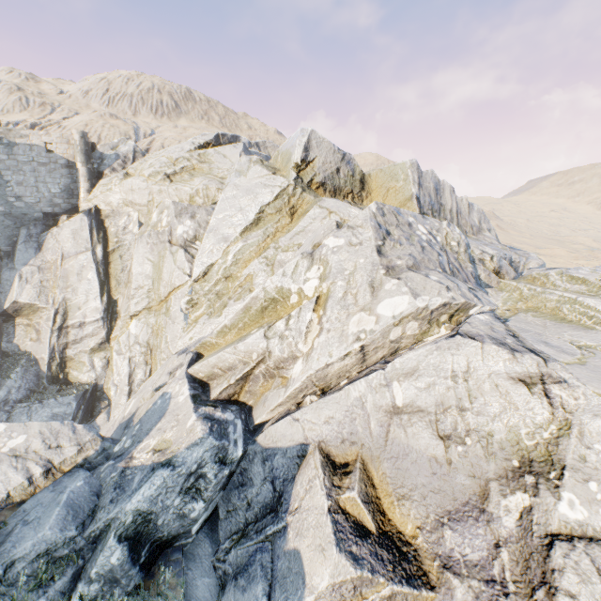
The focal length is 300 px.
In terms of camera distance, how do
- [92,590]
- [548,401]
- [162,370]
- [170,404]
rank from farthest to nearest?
[162,370] → [170,404] → [92,590] → [548,401]

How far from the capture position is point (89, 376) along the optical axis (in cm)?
2075

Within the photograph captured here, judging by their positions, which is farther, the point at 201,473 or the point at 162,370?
the point at 162,370

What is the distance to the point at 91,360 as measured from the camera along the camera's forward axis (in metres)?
21.0

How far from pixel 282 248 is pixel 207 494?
1093 centimetres

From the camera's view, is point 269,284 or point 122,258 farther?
point 122,258

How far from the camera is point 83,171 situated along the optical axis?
78.4 ft

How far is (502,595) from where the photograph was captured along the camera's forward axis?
11.6 ft

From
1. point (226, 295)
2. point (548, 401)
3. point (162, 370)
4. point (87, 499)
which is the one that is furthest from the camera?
point (226, 295)

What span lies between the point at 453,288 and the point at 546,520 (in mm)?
5011

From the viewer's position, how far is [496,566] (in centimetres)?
378

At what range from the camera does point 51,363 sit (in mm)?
20906

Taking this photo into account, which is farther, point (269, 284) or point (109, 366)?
point (109, 366)

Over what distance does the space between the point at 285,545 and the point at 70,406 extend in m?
20.0

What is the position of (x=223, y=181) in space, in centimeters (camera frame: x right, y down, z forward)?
(-555, -851, 2152)

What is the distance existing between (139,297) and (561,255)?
5284 centimetres

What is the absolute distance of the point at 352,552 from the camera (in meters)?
4.23

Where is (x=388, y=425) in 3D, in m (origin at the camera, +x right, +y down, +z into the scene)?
(1.66, 2.37, 5.68)

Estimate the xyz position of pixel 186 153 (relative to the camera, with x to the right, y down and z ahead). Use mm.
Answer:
(-9285, -11959, 24453)

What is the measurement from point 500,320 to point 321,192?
528 inches

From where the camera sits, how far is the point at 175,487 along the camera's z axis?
6125mm

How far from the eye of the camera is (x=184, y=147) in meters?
25.3

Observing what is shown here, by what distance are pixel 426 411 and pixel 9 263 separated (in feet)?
99.9
